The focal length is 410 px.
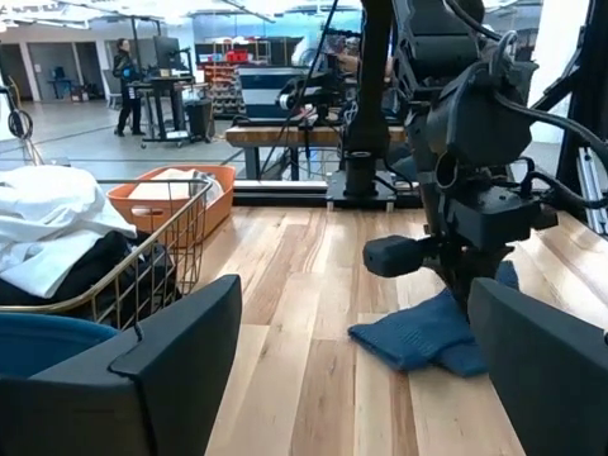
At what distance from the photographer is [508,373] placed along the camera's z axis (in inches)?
3.39

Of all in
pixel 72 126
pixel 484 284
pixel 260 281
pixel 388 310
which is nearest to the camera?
pixel 484 284

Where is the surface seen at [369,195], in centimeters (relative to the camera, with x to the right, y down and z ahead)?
(12.1, -6.0, 75.8)

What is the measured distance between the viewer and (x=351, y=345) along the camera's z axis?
389 mm

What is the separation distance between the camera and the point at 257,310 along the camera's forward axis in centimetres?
45.1

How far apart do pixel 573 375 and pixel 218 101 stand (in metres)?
4.798

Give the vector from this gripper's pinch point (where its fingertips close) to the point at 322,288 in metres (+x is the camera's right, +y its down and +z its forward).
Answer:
(0.008, 0.052, 0.385)

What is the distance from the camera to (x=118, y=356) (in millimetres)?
66

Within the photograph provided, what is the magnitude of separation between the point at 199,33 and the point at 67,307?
186.85 inches

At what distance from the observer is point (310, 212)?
0.753 m

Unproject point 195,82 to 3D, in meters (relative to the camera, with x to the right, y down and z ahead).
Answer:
(-1.164, -1.561, 4.466)

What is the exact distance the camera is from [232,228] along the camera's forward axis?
2.260ft

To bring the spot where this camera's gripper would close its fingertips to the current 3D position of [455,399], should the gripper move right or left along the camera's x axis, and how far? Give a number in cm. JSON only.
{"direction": "right", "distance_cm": 10.6}

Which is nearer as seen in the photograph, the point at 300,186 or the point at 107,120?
the point at 300,186

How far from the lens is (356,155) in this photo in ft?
2.407

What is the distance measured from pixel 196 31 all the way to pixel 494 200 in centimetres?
473.0

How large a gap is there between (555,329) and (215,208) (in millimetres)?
632

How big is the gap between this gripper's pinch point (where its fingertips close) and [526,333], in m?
0.042

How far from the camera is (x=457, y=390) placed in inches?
12.89

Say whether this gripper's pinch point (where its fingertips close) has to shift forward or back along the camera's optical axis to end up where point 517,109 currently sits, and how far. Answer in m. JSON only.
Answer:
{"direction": "forward", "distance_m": 0.183}

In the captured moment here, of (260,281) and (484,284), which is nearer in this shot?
(484,284)

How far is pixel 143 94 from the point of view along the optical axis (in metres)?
4.619

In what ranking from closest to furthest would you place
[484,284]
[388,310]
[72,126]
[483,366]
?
[484,284] → [483,366] → [388,310] → [72,126]

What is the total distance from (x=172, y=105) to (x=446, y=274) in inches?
184.33

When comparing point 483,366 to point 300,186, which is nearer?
point 483,366

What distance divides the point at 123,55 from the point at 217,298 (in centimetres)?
512.7

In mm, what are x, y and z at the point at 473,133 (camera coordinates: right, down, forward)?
(126, -70, 301)
